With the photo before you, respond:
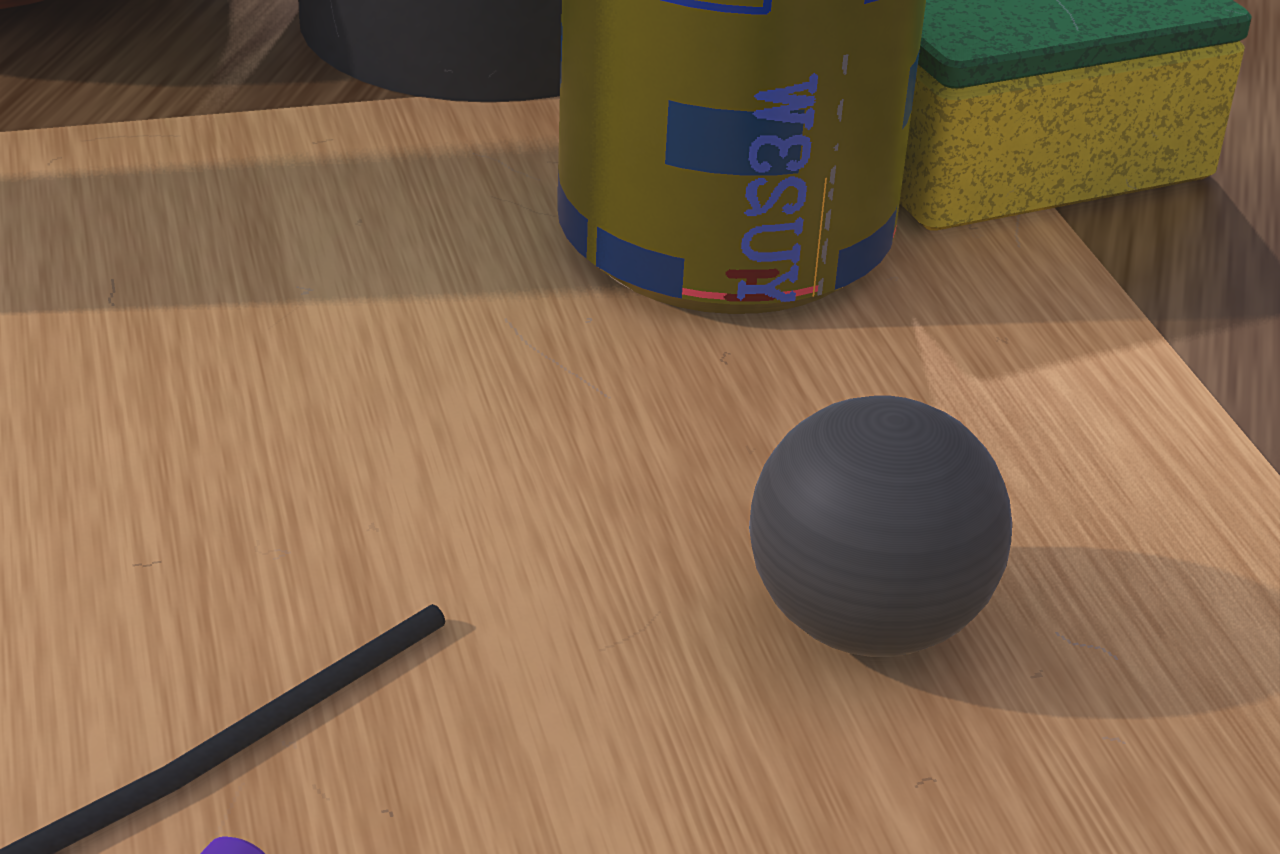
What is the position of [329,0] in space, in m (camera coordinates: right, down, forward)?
(-0.070, -0.096, 0.474)

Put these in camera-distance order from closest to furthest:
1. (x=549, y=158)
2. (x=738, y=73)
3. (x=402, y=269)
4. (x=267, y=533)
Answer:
(x=267, y=533) → (x=738, y=73) → (x=402, y=269) → (x=549, y=158)

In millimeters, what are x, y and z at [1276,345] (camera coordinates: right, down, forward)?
(122, -16, 406)

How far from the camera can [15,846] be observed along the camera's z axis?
0.284 m

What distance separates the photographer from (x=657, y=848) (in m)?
0.294

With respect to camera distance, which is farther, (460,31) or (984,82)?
(460,31)

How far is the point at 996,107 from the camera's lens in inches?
16.55

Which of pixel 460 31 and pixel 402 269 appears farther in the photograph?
pixel 460 31

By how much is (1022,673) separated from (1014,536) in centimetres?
3.4

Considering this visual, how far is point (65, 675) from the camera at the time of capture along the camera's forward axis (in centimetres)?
31.7

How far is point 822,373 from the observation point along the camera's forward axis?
39.1 centimetres

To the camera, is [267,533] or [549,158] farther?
[549,158]

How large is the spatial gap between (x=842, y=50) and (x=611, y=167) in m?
0.049

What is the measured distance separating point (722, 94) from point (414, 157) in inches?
3.95

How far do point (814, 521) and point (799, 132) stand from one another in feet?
0.321

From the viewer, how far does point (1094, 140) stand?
43.6cm

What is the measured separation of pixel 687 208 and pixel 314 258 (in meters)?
0.079

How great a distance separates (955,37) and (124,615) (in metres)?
0.201

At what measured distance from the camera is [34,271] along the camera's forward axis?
1.337ft

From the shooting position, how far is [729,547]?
1.143ft

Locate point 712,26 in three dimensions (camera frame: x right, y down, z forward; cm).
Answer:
(1.3, -6.9, 36.5)

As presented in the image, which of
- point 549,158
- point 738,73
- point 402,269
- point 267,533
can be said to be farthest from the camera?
point 549,158

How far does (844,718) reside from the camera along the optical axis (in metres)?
0.317
